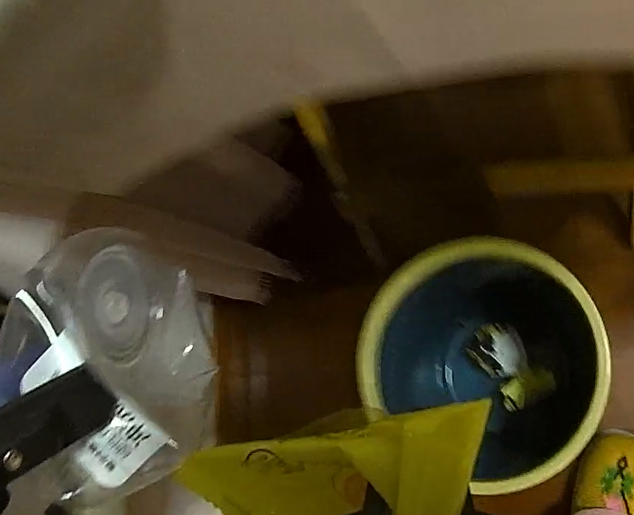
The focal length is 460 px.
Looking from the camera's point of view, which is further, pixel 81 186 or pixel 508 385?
pixel 508 385

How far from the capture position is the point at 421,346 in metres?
0.557

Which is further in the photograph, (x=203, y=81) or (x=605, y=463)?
(x=605, y=463)

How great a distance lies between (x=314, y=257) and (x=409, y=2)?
0.658m

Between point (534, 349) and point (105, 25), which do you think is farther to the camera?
point (534, 349)

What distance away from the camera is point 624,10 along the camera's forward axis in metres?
0.111

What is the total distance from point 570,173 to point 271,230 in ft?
1.597

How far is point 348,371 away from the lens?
0.710 m

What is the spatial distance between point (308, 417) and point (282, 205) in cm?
35.1

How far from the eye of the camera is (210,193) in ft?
2.087

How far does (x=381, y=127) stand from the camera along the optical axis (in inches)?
31.83

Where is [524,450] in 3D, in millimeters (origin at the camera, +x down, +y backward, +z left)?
(226, -469, -245)

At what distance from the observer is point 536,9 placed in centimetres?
12.4

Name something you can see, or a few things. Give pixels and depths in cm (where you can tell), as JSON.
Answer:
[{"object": "bin", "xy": [593, 383], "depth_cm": 34.4}, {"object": "wrapper", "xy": [354, 480]}, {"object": "bottle", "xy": [129, 337]}, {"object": "yellow embroidered slipper", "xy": [611, 469], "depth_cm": 44.2}]

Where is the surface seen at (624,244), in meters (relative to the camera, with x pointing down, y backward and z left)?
(-0.038, -0.545, -0.428)

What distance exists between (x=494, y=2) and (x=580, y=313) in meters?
0.331

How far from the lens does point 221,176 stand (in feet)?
2.051

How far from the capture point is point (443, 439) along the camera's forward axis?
0.082 meters
